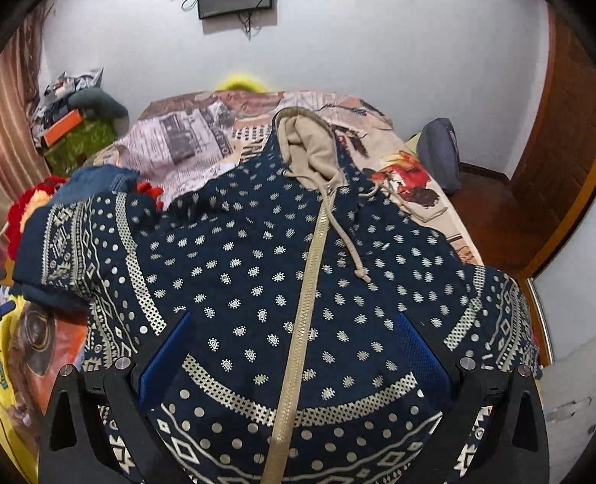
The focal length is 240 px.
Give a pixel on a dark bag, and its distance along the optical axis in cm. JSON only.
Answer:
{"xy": [441, 156], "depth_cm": 110.3}

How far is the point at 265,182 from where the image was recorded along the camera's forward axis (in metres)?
0.30

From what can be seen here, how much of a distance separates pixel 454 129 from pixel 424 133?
33.2cm

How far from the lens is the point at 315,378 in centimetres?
17.2

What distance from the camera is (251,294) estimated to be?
220 millimetres

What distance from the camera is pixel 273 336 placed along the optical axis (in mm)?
198

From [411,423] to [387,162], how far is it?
17.67 inches

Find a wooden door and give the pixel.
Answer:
(559, 148)

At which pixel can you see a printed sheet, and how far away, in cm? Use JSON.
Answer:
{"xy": [178, 148], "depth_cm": 45.4}

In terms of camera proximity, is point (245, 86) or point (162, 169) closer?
point (162, 169)

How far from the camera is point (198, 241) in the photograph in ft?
0.82

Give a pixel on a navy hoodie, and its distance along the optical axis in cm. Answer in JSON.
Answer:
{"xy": [239, 262], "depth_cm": 23.8}

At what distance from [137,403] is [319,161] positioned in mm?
377

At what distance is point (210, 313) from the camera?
202 mm

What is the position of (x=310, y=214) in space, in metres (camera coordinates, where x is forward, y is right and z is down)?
(0.276, 0.015, -0.032)

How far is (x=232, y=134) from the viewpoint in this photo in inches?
20.49

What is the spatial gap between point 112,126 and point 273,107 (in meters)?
1.52

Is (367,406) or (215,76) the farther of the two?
(215,76)

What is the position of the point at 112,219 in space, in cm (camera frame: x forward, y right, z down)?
(23.3, -23.9, -3.0)

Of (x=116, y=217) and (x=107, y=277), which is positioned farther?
(x=116, y=217)

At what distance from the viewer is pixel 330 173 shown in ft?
1.12
